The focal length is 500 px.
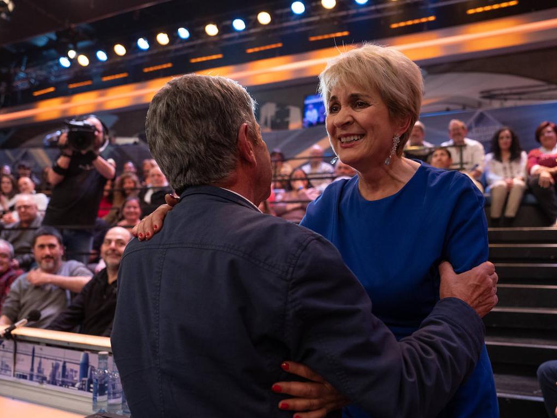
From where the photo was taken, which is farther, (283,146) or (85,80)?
(85,80)

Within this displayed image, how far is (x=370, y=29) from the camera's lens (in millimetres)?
8458

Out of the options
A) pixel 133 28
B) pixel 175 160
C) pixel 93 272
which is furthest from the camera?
pixel 133 28

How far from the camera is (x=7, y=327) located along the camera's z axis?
89.5 inches

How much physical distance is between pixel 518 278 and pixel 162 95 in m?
3.71

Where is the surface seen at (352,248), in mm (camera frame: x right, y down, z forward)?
(172, 91, 1168)

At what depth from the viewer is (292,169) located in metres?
7.53

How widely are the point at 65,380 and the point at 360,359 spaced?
70.2 inches

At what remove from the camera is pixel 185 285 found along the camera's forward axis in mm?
802

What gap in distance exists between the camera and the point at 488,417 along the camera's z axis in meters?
1.03

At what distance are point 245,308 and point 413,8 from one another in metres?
8.17

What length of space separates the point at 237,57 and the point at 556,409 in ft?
27.8

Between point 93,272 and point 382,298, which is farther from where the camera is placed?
point 93,272

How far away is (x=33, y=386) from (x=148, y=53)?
300 inches

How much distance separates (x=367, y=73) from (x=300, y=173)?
5.34m

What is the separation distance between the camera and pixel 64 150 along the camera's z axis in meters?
4.07

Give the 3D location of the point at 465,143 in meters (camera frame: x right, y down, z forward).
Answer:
(2.09, -0.74, 5.63)

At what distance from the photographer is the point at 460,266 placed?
1014 millimetres

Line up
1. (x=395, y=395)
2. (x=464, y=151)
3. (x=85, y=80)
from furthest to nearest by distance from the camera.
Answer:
1. (x=85, y=80)
2. (x=464, y=151)
3. (x=395, y=395)

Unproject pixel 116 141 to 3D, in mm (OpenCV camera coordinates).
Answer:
(-3504, -1452, 10912)

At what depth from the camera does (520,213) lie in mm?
5203

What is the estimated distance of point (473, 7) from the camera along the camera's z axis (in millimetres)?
7843
